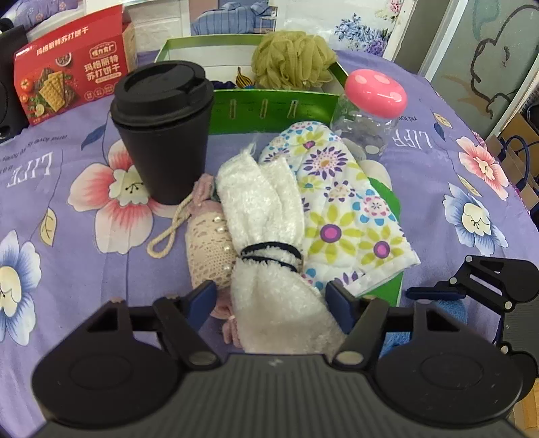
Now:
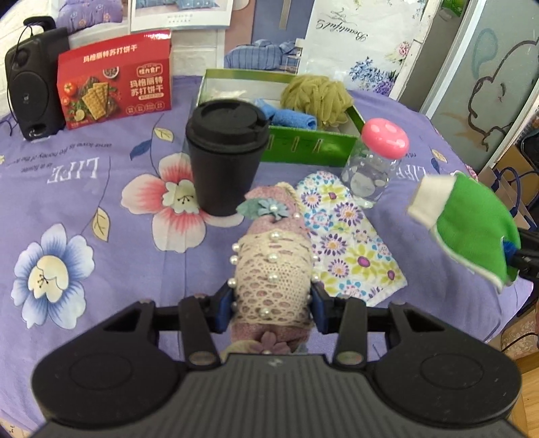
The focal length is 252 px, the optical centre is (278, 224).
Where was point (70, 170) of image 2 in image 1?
[26, 170]
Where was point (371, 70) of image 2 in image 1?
[360, 28]
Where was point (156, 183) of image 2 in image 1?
[105, 172]
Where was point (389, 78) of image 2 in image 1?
[381, 37]
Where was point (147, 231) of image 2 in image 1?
[90, 231]
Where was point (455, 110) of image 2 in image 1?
[456, 73]
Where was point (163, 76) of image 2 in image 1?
[118, 54]
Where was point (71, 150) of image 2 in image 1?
[29, 149]
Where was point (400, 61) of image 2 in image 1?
[392, 18]
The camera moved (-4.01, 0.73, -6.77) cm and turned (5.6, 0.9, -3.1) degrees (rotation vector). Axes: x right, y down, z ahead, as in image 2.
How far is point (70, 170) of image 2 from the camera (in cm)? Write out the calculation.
In image 1: (26, 170)
Lens distortion: too large to triangulate
Depth by eye ≈ 28.9 cm
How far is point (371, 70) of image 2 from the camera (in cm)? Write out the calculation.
In image 1: (360, 28)
Lens distortion: too large to triangulate
Depth by eye ≈ 54.6 cm
